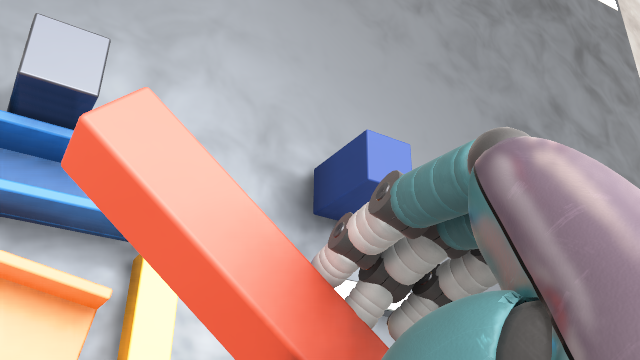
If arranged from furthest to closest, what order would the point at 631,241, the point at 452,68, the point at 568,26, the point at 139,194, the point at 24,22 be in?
the point at 568,26
the point at 452,68
the point at 24,22
the point at 139,194
the point at 631,241

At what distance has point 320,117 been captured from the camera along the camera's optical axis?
24.42 inches

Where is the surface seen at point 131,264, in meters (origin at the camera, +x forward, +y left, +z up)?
(0.456, 0.144, -0.065)

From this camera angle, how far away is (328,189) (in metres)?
0.55

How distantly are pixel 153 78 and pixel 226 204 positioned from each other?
36.6 centimetres

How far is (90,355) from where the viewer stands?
0.42m

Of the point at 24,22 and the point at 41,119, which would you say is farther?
the point at 24,22

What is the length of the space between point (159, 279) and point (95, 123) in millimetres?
265

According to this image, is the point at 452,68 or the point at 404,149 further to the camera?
the point at 452,68

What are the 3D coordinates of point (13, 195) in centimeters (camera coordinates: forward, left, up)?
(38.6, 19.9, -1.0)

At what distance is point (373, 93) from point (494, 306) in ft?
1.95

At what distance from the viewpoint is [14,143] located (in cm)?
42.1

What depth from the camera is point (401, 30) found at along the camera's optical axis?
0.75 meters

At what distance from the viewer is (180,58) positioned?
55.4 centimetres

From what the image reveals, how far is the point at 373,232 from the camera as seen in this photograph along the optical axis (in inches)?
7.27

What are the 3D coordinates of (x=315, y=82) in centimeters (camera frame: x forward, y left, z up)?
(63.6, 0.5, 10.4)

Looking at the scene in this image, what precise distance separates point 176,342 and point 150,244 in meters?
0.28

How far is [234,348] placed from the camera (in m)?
0.20

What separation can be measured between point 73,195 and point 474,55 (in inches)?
23.38

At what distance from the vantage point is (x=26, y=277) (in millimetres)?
387

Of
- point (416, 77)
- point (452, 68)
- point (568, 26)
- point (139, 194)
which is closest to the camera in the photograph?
point (139, 194)

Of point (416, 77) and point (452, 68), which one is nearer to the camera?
point (416, 77)
